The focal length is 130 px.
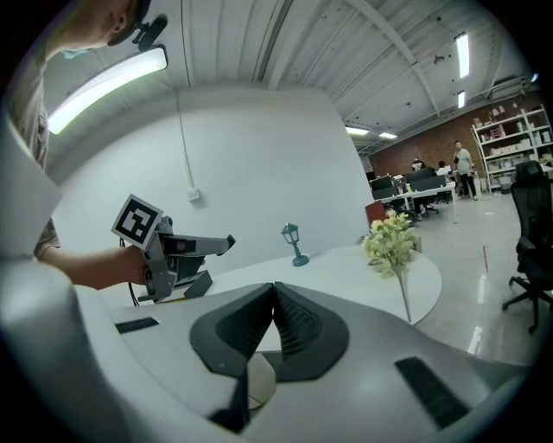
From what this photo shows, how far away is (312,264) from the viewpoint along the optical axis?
1.700 ft

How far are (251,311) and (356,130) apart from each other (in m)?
3.442

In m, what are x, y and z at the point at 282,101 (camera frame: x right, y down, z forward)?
(0.052, -1.369, 1.189)

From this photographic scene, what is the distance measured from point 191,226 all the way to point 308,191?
1037mm

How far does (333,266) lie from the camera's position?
0.442 m

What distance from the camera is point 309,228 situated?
1177 millimetres

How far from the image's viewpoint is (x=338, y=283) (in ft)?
1.110

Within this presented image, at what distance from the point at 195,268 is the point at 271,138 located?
124.3 centimetres

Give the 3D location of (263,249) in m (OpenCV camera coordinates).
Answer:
(-0.117, 0.234, 1.033)

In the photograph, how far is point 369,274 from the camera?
31.1 centimetres

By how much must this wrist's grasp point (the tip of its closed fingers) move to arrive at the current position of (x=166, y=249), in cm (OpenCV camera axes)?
(-17.0, -0.7, 5.9)

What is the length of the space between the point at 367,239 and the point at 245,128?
1.273m

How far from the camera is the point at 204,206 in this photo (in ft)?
2.980

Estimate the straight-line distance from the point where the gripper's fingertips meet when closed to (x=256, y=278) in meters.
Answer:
0.514

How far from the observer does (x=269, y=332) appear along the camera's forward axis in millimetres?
246

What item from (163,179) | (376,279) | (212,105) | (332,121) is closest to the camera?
(376,279)

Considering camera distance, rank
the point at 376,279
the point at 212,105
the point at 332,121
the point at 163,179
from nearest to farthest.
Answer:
the point at 376,279 → the point at 163,179 → the point at 212,105 → the point at 332,121

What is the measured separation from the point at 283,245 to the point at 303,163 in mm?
798

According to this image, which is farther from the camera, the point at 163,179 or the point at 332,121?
the point at 332,121

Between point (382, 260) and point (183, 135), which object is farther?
point (183, 135)

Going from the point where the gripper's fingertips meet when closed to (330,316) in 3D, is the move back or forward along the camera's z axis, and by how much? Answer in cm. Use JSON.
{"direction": "back", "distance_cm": 4.9}

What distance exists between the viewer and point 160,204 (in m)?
0.811

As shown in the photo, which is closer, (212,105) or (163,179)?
(163,179)

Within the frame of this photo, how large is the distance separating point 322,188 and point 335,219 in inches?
13.70

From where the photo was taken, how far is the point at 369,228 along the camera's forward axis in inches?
57.80

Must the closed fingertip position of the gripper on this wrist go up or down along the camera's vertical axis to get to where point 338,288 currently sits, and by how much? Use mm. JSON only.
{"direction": "down", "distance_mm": 134}

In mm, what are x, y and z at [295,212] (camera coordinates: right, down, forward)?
(147, -73, 1139)
